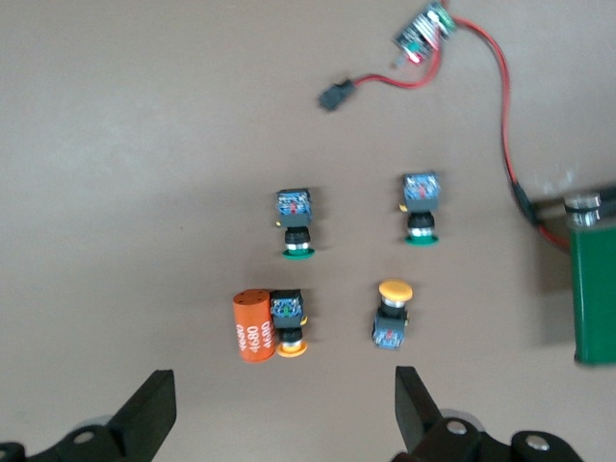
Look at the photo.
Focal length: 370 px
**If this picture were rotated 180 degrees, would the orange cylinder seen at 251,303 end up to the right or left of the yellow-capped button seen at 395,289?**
right

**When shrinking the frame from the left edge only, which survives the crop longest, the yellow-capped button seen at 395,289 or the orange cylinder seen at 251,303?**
the yellow-capped button

